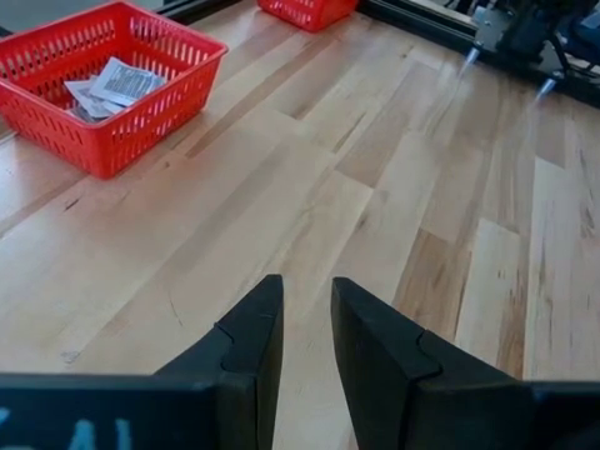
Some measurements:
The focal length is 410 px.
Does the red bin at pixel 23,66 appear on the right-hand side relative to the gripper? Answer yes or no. No.
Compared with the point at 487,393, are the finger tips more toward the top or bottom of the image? Top.
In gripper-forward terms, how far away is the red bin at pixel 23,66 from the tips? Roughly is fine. Roughly 22 centimeters.
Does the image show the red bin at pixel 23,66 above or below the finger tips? Above.
